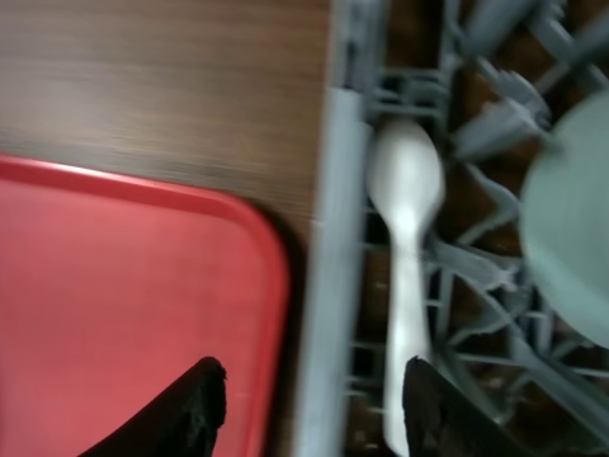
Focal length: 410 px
Q1. Pixel (103, 139) is how far from the camera?
[1] 0.531 m
[2] 0.253 m
[3] 0.120 m
A1. 2

Q2. please estimate depth for pixel (385, 122)
[1] 0.097 m
[2] 0.212 m
A2. 2

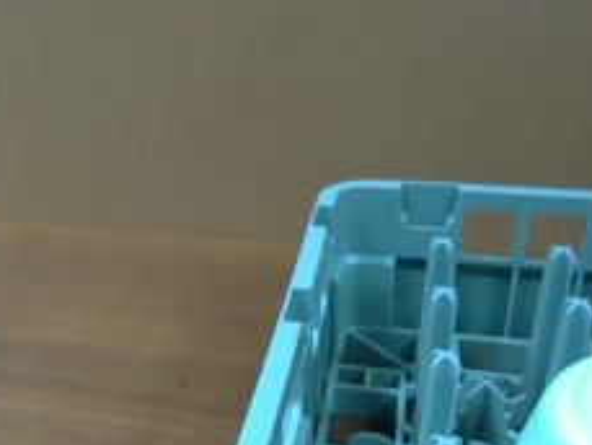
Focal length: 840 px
Q3. Pixel (11, 423) is how far from the camera?
[1] 0.831 m
[2] 0.418 m
A3. 2

Q4. please estimate depth for pixel (130, 291)
[1] 1.123 m
[2] 2.251 m
[3] 0.560 m
[4] 0.279 m
A4. 3

